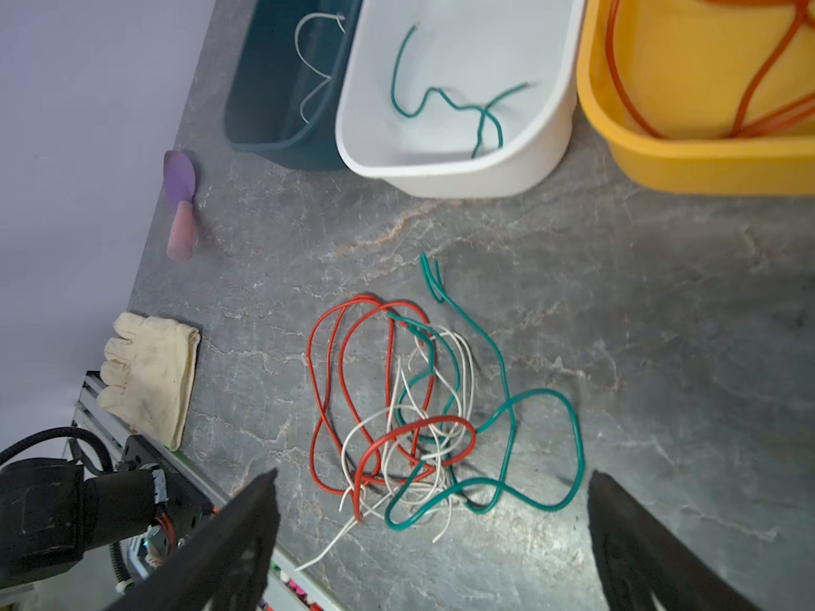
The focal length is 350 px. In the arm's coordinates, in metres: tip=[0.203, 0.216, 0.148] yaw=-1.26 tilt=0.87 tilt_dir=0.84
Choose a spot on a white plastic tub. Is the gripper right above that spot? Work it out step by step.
White plastic tub: pixel (490, 41)
Going straight down, the gripper lands at: (547, 437)
Gap right in the picture ~ -0.018 m
Gap up in the picture ~ 0.275 m
Picture right, in the arm's axes = (cos(yaw), sin(yaw)) = (cos(-1.26), sin(-1.26)) = (0.306, -0.952)
Picture up, in the arm's axes = (-sin(yaw), cos(yaw)) = (0.952, 0.306)
Move = gap right * picture right + gap up * picture up = -0.018 * (0.306, -0.952) + 0.275 * (0.952, 0.306) = (0.256, 0.101) m
Goal = tip + move = (0.203, 0.216) + (0.256, 0.101) = (0.459, 0.317) m
Distance to move = sqrt(0.256**2 + 0.101**2) = 0.275 m
Lined up (within 0.02 m)? 0.275 >= 0.02, so no
